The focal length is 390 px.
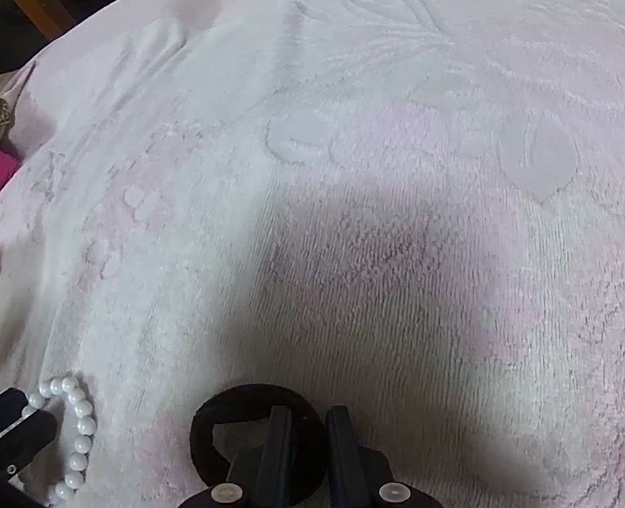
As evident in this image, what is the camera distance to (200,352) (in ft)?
0.500

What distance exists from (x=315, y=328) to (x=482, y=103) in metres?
0.137

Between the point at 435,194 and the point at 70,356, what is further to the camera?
the point at 70,356

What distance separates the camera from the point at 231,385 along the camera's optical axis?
140 millimetres

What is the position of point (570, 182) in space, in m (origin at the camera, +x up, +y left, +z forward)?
(0.034, -0.107, 0.138)

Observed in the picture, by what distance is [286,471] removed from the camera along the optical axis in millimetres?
83

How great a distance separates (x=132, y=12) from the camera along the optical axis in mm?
453

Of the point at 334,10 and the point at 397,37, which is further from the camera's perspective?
the point at 334,10

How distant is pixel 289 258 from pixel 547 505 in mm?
132

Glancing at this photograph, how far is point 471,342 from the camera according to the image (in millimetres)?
119

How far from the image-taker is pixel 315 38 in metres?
0.272

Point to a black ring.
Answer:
(208,427)

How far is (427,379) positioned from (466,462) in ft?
0.098

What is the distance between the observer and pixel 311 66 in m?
0.241

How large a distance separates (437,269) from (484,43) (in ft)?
0.544

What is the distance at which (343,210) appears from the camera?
16.3 cm

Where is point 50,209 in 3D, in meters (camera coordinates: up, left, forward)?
(0.048, 0.227, 0.289)

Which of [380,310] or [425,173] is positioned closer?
[380,310]
